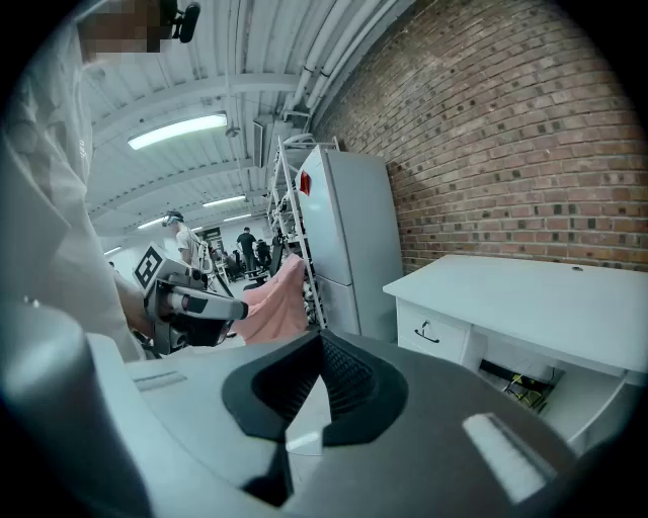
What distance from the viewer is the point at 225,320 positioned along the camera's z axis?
0.184m

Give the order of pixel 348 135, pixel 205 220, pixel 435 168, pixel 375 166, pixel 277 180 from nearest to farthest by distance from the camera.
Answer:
pixel 435 168, pixel 375 166, pixel 348 135, pixel 277 180, pixel 205 220

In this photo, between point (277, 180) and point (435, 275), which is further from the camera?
point (277, 180)

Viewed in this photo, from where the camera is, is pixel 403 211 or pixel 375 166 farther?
pixel 403 211

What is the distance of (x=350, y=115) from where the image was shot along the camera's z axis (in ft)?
3.990

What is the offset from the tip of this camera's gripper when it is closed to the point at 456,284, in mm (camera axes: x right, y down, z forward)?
(525, 54, 373)

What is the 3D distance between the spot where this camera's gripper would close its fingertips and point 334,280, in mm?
963

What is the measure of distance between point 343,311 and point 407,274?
63.7 cm

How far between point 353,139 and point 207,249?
2019 mm

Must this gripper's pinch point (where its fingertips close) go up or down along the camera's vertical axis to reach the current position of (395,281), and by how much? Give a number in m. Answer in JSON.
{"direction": "down", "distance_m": 0.059}

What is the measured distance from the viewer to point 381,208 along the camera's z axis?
1.012 metres

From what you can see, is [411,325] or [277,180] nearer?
[411,325]

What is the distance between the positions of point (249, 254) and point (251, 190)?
1949mm

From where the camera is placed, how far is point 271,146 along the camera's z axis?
7.318 ft

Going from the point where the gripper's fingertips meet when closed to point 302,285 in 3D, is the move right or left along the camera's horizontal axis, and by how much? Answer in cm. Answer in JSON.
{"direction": "left", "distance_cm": 16.0}

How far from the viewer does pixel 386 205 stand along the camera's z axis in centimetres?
103.3

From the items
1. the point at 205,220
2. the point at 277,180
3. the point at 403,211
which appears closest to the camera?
the point at 403,211

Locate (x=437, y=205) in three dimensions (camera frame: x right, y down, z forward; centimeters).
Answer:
(73.7, -33.1, 81.8)

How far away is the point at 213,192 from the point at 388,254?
5009 mm

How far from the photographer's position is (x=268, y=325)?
109.4cm

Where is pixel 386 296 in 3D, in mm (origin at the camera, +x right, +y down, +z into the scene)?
(478, 299, 1086)

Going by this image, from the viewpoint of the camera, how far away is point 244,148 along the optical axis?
2.502 meters

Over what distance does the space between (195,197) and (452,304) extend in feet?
18.598

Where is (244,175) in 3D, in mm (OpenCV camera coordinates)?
(-2090, -2188, 3535)

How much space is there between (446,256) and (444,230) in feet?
0.553

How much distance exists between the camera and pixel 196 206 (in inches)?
146.18

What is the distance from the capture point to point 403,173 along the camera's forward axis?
0.972 meters
